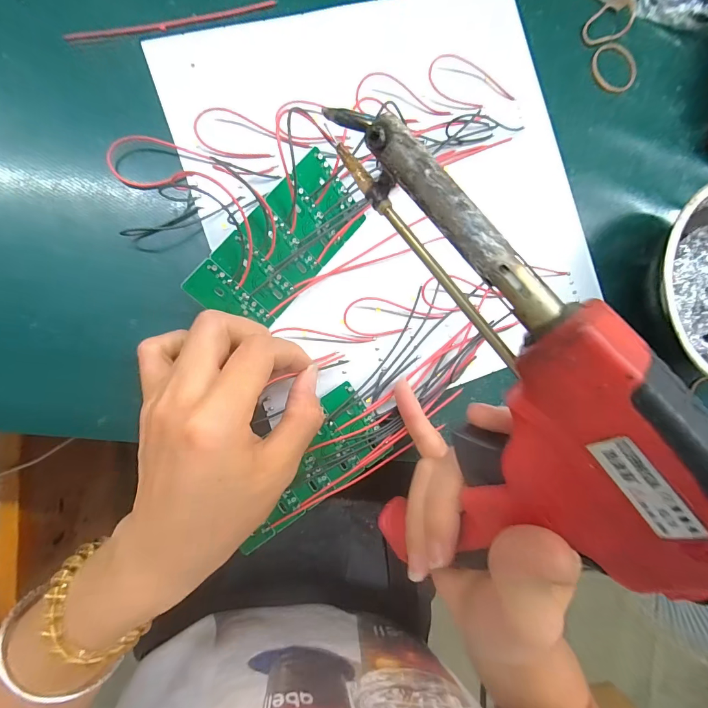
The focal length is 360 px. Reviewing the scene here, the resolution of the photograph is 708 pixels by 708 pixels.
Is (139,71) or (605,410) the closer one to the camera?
(605,410)

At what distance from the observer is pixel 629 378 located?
0.310 ft

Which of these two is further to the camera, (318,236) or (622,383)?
(318,236)

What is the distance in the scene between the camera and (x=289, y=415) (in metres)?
0.17

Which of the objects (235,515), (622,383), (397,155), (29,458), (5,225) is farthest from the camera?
(29,458)

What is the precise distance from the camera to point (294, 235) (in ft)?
0.64

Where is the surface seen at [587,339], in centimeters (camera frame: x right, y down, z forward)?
(6.3, -0.4, 9.7)

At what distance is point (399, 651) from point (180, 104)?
36.2 centimetres

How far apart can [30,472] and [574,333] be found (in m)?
0.60

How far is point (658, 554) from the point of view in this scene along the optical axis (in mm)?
108

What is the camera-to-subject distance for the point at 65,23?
0.19m

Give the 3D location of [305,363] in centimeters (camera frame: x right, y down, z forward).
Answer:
(-2.5, 0.5, 18.5)

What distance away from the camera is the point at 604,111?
0.25 meters

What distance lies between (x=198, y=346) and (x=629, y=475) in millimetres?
162

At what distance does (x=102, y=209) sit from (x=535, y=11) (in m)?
0.30

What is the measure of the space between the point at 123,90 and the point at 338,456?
0.23 meters

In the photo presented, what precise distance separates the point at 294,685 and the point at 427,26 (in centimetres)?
39.6

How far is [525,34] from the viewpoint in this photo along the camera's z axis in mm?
238

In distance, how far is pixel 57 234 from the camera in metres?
0.19

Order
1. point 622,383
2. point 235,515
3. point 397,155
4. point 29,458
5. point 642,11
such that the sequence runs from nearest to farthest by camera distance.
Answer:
point 622,383
point 397,155
point 235,515
point 642,11
point 29,458

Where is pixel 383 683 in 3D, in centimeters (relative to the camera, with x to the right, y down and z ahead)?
(1.8, 19.5, 21.4)

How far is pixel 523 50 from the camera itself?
235 millimetres

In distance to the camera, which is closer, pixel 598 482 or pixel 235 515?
pixel 598 482
